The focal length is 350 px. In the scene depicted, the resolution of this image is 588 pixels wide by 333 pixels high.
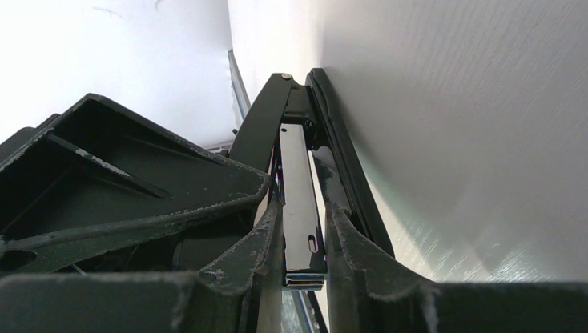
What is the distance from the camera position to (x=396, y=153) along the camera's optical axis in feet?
0.494

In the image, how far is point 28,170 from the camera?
124 millimetres

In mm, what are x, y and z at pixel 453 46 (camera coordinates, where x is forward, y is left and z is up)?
(104, -49, 37)

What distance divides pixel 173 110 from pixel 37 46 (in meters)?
0.273

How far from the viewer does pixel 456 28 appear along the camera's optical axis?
3.99 inches

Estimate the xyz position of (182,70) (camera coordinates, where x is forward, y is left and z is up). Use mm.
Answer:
(759, 241, 207)

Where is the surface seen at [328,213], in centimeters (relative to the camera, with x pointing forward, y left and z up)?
(12.4, -1.3, -1.7)

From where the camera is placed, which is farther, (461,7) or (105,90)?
(105,90)

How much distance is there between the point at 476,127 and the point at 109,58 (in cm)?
74.7

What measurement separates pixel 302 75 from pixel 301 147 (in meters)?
0.100

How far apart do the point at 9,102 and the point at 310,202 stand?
786mm

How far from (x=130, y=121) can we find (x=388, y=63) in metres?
0.107

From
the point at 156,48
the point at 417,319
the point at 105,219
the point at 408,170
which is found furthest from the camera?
the point at 156,48

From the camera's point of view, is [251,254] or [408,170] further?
[408,170]

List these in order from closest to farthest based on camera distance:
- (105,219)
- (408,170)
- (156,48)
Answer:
1. (105,219)
2. (408,170)
3. (156,48)

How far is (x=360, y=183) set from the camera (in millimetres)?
160

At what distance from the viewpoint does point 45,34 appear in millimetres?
625

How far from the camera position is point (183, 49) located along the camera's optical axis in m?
0.722

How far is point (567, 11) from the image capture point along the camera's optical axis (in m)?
0.070

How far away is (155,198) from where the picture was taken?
0.127 meters

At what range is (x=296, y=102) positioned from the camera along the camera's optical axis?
8.29 inches

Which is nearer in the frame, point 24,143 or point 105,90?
point 24,143
